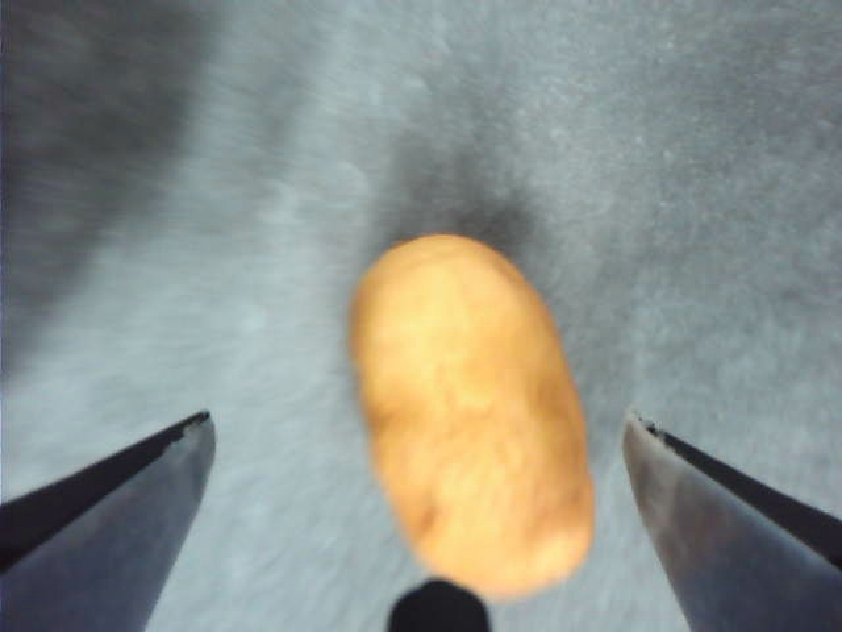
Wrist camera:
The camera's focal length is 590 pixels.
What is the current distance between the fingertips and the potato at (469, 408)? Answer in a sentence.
The separation between the fingertips and the potato at (469, 408) measures 0.7 in.
